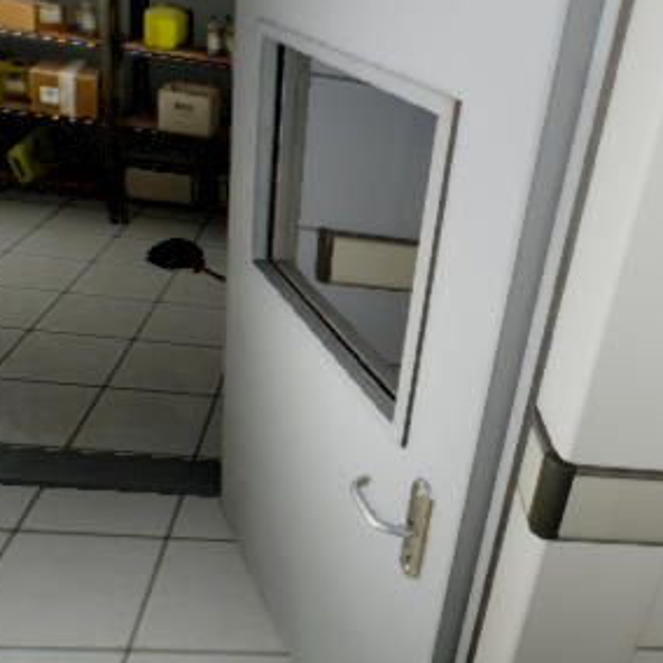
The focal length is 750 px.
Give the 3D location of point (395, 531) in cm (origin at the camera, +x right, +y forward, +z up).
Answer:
(13, 144, -39)

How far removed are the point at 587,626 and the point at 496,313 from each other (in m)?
0.87

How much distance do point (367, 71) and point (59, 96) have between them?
4.50m

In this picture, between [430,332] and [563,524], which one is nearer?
[430,332]

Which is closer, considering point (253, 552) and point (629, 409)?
point (629, 409)

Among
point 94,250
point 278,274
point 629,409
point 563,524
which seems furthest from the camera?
point 94,250

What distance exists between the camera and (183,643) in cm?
240

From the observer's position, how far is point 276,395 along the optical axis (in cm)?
220

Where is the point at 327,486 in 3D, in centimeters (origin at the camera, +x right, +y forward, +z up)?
(0, 190, -39)

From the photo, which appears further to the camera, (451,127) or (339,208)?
(339,208)

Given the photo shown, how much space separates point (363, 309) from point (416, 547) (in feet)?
4.36

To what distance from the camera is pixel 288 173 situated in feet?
7.13

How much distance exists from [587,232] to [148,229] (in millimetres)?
4708

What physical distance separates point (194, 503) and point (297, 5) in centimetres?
192

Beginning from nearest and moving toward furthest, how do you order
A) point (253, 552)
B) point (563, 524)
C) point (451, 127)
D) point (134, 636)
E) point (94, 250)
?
1. point (451, 127)
2. point (563, 524)
3. point (134, 636)
4. point (253, 552)
5. point (94, 250)

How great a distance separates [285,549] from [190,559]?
61 centimetres

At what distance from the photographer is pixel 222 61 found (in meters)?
5.32

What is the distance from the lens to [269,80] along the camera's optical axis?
2.04 metres

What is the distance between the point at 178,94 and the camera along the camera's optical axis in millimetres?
5294

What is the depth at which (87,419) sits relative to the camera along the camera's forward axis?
11.4 feet

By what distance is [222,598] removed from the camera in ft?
8.44

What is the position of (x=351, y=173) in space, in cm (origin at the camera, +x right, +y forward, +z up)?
(8, 247, 51)

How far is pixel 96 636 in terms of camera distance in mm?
2424
